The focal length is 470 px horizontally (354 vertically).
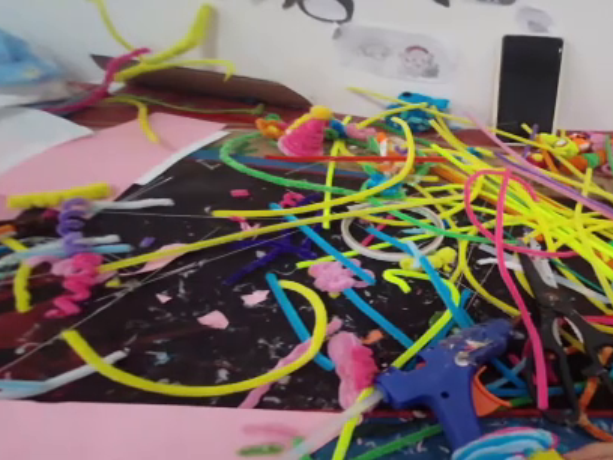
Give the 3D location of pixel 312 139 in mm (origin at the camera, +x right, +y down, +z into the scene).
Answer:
(11, -117, 504)

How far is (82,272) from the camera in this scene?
0.40 meters

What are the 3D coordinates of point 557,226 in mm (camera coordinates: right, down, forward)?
(225, -7, 394)

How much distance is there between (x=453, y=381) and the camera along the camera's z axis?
26.8 centimetres

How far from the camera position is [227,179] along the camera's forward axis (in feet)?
1.59

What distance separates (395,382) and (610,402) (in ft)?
0.49

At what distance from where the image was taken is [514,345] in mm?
308

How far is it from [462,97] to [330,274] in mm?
364

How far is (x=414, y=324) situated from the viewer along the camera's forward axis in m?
0.34

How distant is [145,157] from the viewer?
0.51m

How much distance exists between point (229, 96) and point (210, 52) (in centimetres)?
7.3

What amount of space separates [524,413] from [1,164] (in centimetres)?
46.6

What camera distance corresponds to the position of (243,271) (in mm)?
399

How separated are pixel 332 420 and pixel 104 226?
28.0 cm

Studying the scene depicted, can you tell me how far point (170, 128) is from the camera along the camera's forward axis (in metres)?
0.56

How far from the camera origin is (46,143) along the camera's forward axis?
508 mm

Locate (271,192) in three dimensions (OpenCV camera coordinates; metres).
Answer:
(-0.024, -0.044, 0.469)
